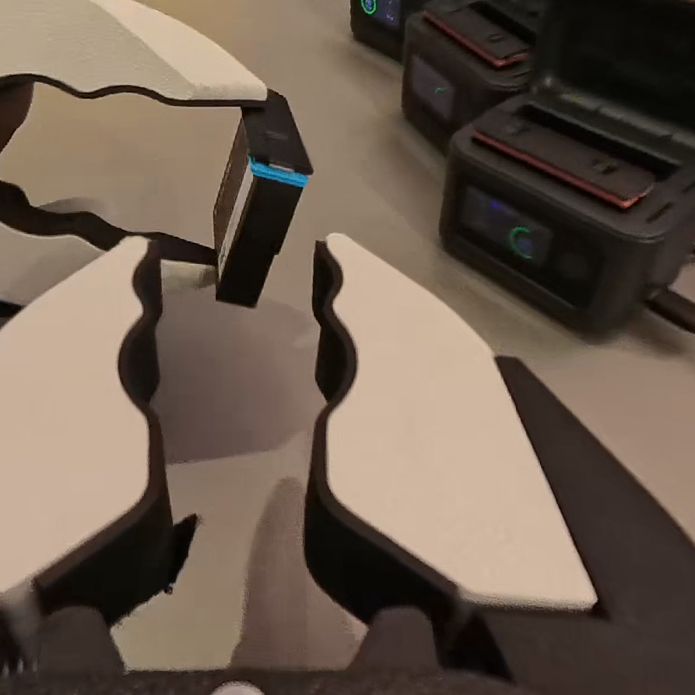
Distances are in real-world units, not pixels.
What's the spatial distance between the point at x=568, y=114 and the point at x=536, y=63? Answer in a sentence. The distance separating the point at x=568, y=114 and the point at x=536, y=63 is roughly 0.024 m.
What's the z-distance of the point at x=178, y=442 from the camera? Answer in a sentence. The camera sees the point at x=178, y=442 at a depth of 0.208 m.
Which of these is closer to the viewer: the point at x=166, y=203 or the point at x=581, y=334? Answer in a sentence. Of the point at x=166, y=203 and the point at x=581, y=334, the lower depth value goes to the point at x=581, y=334.
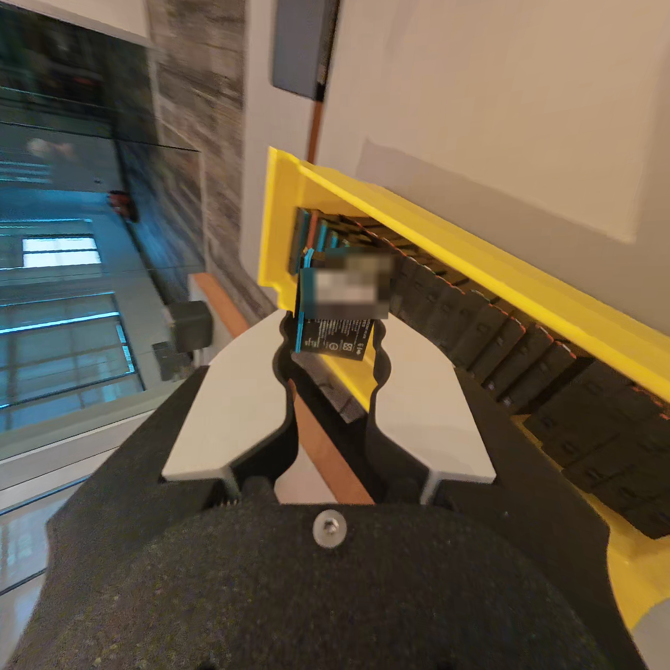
What's the spatial distance between the point at x=329, y=239 and the point at x=52, y=341? Answer in a sentence. The distance separating the point at x=329, y=239 and the point at x=52, y=341 is roughly 5.859 m.
What's the z-distance of the point at x=52, y=341 from the camera? Answer in a sentence. The camera sees the point at x=52, y=341 at a depth of 4.229 m.
Which of these is closer to the viewer: the point at x=13, y=104 or the point at x=192, y=4? Answer in a sentence. Of the point at x=13, y=104 and the point at x=192, y=4, the lower depth value goes to the point at x=192, y=4.
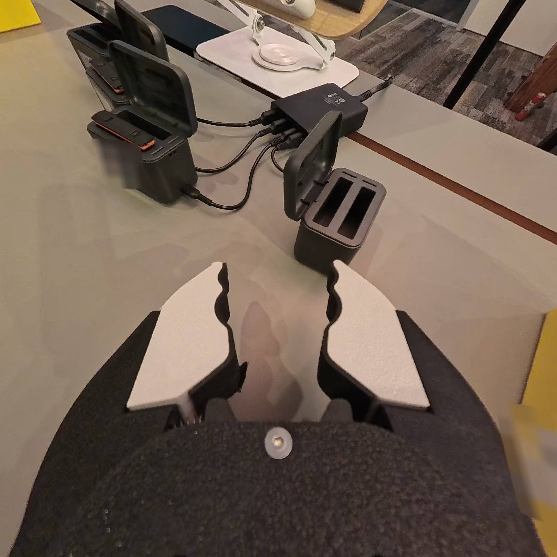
What's the spatial distance between the point at x=154, y=229 and the point at x=317, y=300? Answer in a sentence. The distance separating the point at x=154, y=229 and the point at x=317, y=300 is roughly 0.159 m.
What's the z-distance of the point at x=112, y=238 from the camera? Answer in a sentence. The camera sees the point at x=112, y=238 at a depth of 0.204 m.
Which of these is closer to the viewer: the point at x=207, y=239 or the point at x=458, y=20? Answer in a sentence. Of the point at x=207, y=239 and the point at x=458, y=20, the lower depth value goes to the point at x=207, y=239.
